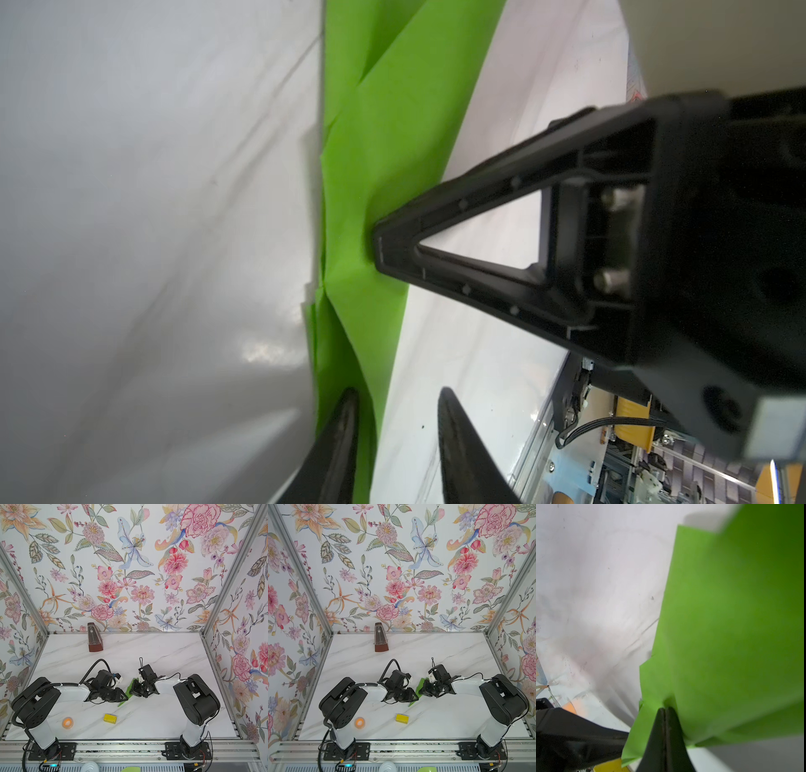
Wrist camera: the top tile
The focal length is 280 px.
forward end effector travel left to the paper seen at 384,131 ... 0.037 m
